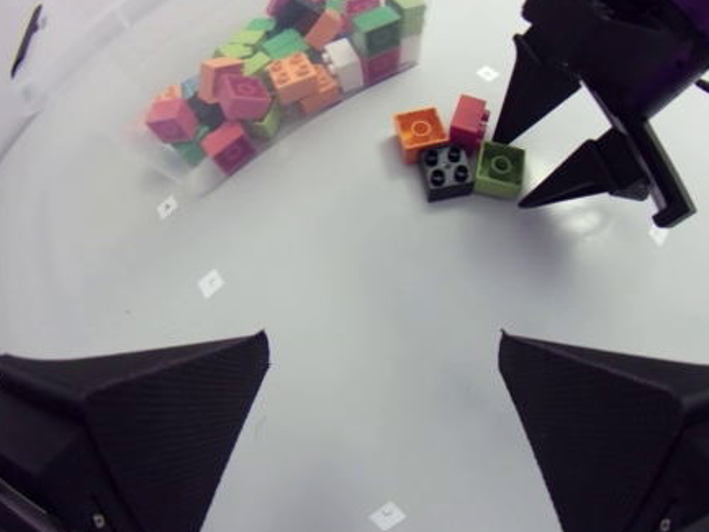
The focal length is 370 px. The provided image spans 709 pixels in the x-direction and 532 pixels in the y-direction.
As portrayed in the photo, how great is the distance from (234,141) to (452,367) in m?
0.207

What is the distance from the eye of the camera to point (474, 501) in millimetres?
191

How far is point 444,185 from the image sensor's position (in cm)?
23.2

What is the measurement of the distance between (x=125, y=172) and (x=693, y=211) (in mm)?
427

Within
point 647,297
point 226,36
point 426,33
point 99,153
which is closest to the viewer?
point 226,36

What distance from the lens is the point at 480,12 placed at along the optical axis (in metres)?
0.299

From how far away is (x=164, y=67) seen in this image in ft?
0.482

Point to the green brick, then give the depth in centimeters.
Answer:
[496, 169], 22.9 centimeters

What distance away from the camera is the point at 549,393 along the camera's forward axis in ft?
0.250

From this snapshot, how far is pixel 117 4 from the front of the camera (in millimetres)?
98

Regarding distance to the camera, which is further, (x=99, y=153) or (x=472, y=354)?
(x=99, y=153)

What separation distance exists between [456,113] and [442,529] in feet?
0.906

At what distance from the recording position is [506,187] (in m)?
0.227

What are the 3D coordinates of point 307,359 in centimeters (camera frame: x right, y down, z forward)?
(-3.1, 6.0, 23.2)

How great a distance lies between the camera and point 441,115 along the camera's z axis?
0.268m

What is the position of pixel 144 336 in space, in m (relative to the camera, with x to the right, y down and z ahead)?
(-0.164, 0.056, 0.253)

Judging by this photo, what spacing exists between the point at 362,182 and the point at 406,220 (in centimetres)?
4.3

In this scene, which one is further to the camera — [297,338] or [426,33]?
[426,33]
